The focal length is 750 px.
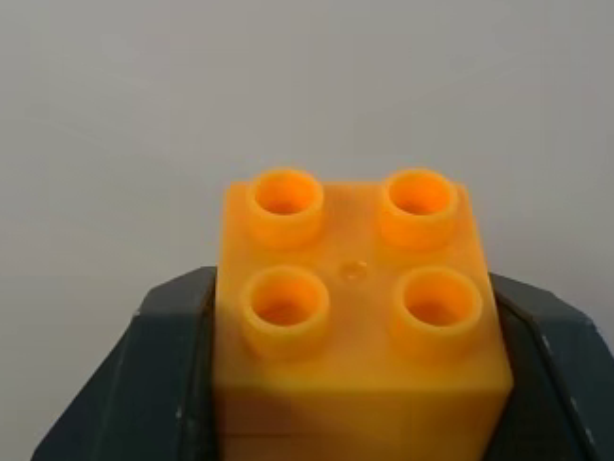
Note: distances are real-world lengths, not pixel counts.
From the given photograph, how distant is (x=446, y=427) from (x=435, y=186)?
0.090 feet

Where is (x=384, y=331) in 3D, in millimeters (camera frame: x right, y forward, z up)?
(8, 79, -11)

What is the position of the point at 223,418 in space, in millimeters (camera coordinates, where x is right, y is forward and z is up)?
(-9, 77, -20)

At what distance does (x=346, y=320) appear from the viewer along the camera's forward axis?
80 millimetres

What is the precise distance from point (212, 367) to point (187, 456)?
0.013 metres

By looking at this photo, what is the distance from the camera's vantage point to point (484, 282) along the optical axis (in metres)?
0.082

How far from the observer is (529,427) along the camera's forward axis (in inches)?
2.83

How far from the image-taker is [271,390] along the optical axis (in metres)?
0.075

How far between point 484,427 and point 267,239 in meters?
0.031

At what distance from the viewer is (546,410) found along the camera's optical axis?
68 millimetres

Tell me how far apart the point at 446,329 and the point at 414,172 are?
0.022m

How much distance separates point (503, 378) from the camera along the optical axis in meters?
0.076

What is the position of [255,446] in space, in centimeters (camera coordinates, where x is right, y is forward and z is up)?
(-0.6, 8.1, -2.4)

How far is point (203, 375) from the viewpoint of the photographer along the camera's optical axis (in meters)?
0.072

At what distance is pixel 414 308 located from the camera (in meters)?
0.080

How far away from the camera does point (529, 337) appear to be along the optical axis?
7.4 centimetres

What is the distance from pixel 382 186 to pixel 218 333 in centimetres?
2.5
